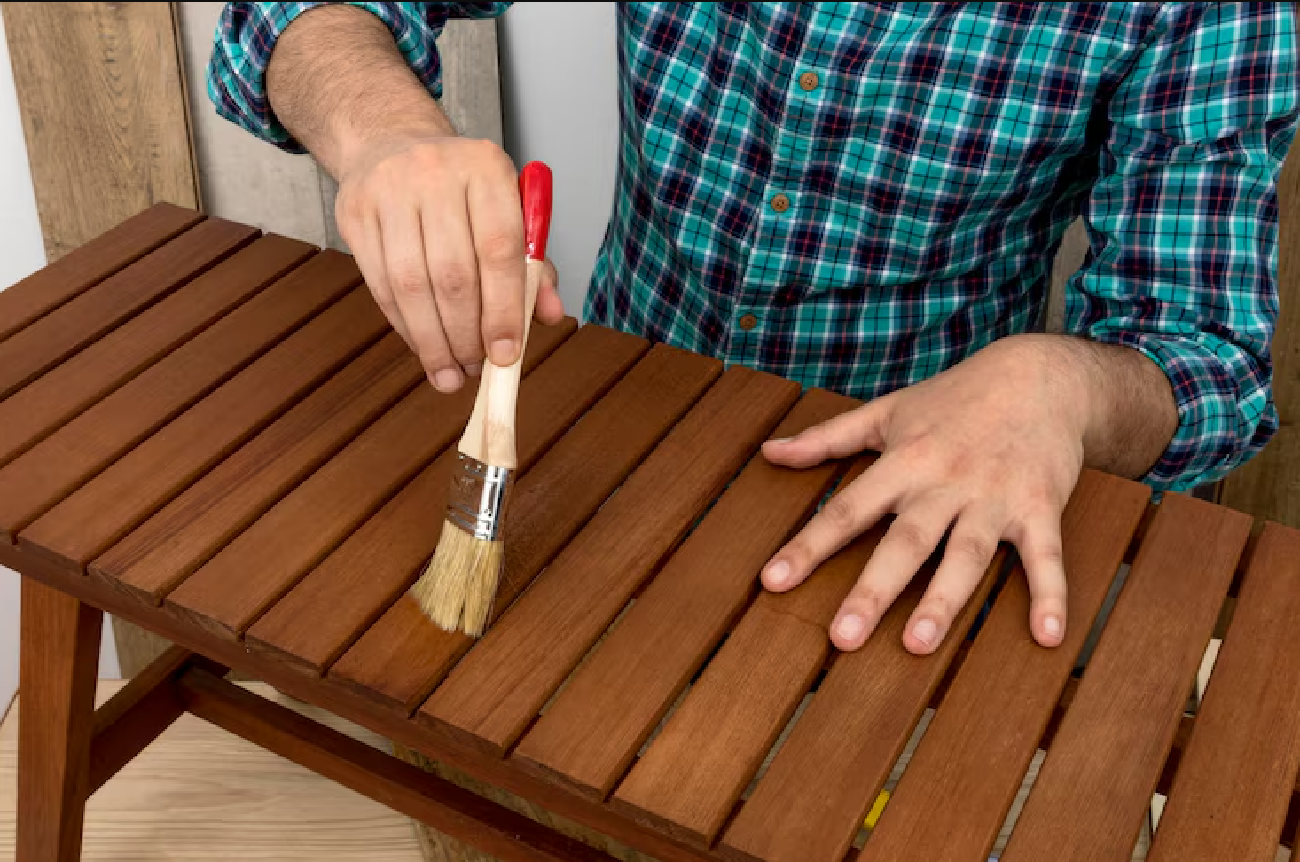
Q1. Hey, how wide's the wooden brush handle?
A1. I'd put it at 1 inch.

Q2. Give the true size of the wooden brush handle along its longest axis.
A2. I'd guess 6 inches.

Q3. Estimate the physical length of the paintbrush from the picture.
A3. It's about 9 inches long.

